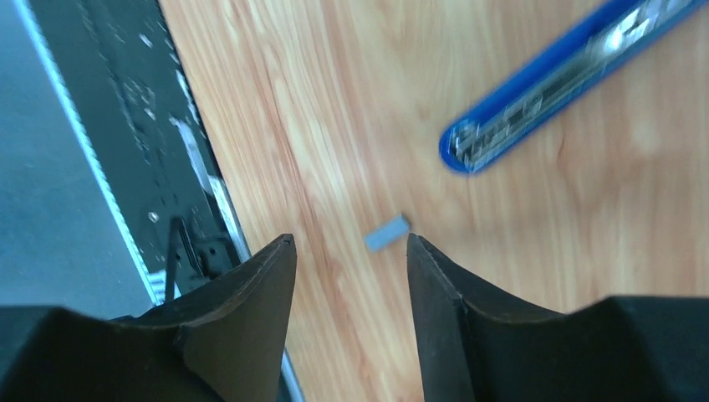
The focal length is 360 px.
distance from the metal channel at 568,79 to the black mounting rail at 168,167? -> 299 mm
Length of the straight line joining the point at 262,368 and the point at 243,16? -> 242 mm
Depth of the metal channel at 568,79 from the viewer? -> 187 mm
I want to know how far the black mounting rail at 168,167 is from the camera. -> 307 mm
